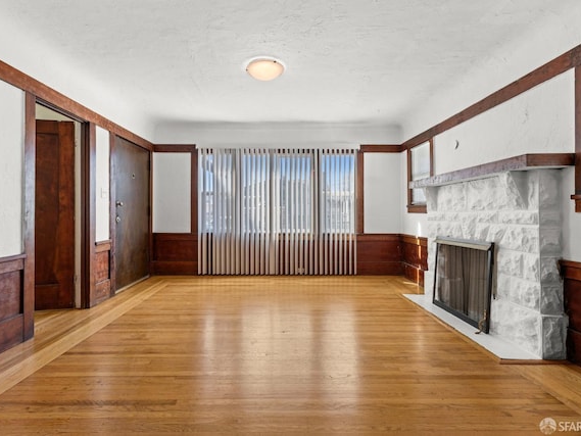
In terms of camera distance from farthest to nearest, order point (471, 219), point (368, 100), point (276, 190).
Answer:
point (276, 190)
point (368, 100)
point (471, 219)

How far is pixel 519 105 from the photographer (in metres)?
3.37

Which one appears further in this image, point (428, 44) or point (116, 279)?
point (116, 279)

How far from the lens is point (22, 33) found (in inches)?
120

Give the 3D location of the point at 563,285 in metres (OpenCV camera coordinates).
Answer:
(2.02, 0.50, 2.78)

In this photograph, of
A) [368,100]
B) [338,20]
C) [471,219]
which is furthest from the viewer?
[368,100]

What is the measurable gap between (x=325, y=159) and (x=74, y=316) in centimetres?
444

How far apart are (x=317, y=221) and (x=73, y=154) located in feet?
12.6

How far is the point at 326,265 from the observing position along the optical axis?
650cm

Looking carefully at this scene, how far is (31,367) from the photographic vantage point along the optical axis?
2.58 meters

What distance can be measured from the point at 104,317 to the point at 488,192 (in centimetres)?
401

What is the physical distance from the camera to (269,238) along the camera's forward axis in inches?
255

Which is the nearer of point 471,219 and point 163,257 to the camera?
point 471,219

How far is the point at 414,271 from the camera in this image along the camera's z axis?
19.3ft

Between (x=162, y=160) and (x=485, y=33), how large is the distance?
5183 millimetres

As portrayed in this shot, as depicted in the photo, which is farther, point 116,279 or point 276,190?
point 276,190

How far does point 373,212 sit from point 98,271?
446 centimetres

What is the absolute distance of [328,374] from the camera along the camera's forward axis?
2.49 metres

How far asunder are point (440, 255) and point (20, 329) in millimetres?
4269

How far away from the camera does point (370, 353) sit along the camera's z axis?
112 inches

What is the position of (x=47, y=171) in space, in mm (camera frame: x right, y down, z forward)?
(-2772, -536, 4134)

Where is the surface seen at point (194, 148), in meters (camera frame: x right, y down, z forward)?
(-1.71, -1.24, 6.51)

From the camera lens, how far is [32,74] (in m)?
3.25
